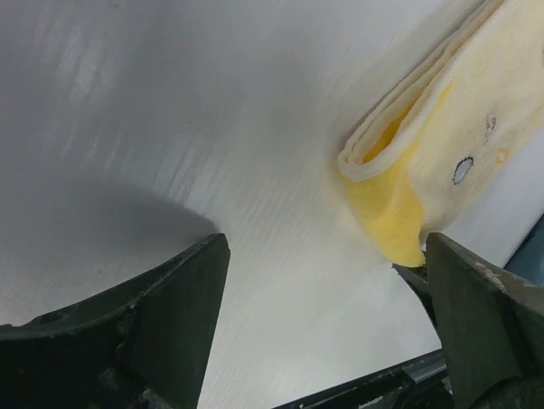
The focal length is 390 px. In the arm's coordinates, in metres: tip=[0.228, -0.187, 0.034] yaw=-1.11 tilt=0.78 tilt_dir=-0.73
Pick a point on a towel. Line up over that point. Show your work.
Towel: pixel (483, 91)
Going straight down, the gripper lands at: (279, 207)
Gap right in the picture ≈ 0.132 m
Gap up in the picture ≈ 0.021 m
Picture right, in the arm's axes = (cos(yaw), sin(yaw)) = (cos(-1.11), sin(-1.11)) = (0.445, -0.896)
Picture up, in the arm's axes = (-sin(yaw), cos(yaw)) = (0.896, 0.445)
Move = gap right × picture right + gap up × picture up = 0.132 × (0.445, -0.896) + 0.021 × (0.896, 0.445) = (0.078, -0.109) m
Target = tip + move = (0.228, -0.187) + (0.078, -0.109) = (0.306, -0.296) m
Length of the move = √(0.078² + (-0.109)²) = 0.134 m
Lined up before moving (within 0.02 m)? 0.134 ≥ 0.02, so no
